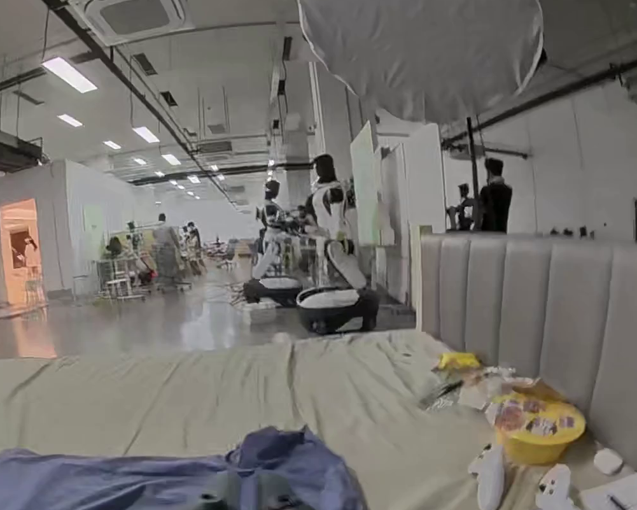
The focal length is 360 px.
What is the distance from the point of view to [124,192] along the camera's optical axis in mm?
7033

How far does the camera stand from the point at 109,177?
7013mm

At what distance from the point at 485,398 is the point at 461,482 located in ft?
0.774

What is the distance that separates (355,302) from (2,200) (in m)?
7.569

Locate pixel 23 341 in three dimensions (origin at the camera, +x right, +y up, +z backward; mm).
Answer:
(-3481, -907, -3213)

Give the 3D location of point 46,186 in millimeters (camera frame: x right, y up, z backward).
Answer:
(-5465, 1698, -5994)

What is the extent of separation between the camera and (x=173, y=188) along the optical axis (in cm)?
725.6

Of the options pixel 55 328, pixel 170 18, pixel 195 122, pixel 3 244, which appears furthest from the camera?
pixel 195 122

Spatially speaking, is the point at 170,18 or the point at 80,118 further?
the point at 80,118

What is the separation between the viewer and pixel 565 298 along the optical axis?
0.625 meters

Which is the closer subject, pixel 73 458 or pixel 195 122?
pixel 73 458

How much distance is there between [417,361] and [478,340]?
18.5 centimetres

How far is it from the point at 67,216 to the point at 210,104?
402.2 centimetres

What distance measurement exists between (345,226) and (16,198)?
7076 mm

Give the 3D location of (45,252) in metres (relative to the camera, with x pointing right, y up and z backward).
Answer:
(-5.512, 0.282, -5.971)

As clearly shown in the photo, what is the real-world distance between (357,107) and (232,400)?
6452 mm

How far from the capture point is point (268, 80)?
767.2 cm

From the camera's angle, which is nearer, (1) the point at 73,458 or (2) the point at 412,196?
(1) the point at 73,458

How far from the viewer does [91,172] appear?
6.780 m

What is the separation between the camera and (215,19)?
584.6cm

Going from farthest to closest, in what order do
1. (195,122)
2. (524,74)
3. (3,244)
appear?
(195,122) → (3,244) → (524,74)

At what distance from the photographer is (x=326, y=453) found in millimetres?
525

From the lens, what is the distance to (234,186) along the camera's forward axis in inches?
295.84
